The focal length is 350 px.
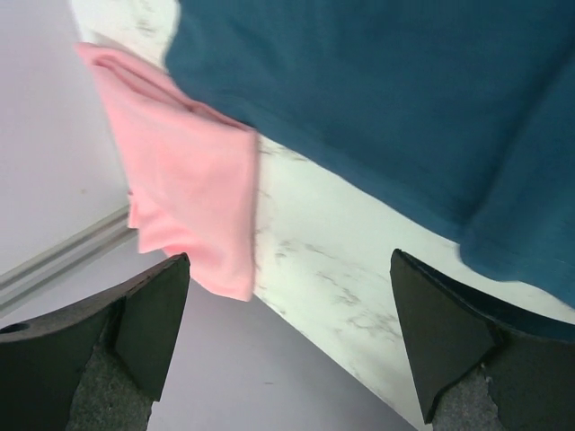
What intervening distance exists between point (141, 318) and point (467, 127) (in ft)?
0.459

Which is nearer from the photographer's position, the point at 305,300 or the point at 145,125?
the point at 145,125

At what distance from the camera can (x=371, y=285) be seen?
0.245 meters

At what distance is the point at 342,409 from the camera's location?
0.362 metres

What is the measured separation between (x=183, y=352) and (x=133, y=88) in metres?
0.277

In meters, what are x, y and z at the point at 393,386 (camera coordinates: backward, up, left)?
(-0.299, -0.145, -0.087)

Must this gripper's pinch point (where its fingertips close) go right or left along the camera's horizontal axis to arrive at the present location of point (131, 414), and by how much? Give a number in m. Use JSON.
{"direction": "left", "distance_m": 0.043}

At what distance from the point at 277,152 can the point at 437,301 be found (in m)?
0.158

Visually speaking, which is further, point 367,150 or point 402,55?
point 367,150

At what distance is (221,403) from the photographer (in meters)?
0.360

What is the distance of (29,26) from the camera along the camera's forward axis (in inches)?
11.86

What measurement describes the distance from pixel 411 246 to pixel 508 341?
5.39 inches

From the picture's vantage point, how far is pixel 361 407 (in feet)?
1.164

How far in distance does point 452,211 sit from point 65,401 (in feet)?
0.525

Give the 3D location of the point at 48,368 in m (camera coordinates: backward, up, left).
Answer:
(-0.064, -0.028, 0.045)

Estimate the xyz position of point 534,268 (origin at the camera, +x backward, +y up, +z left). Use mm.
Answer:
(-154, -23, -107)

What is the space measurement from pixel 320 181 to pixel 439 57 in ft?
0.339

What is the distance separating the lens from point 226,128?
9.25 inches

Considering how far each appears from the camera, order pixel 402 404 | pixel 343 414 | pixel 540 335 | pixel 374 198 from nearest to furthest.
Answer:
1. pixel 540 335
2. pixel 374 198
3. pixel 402 404
4. pixel 343 414

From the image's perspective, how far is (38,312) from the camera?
1.300ft

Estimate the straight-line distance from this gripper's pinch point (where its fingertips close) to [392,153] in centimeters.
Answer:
7.5

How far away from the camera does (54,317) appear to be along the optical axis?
0.082 meters

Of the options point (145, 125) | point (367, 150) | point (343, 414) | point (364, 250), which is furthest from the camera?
point (343, 414)

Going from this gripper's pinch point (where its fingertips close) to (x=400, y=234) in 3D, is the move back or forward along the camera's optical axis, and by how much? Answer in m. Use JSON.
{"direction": "forward", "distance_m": 0.054}

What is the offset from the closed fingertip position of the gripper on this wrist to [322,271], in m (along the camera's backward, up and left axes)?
(-0.126, -0.024, -0.025)

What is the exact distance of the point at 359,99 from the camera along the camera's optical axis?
16.9cm

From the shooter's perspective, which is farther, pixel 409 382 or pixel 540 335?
pixel 409 382
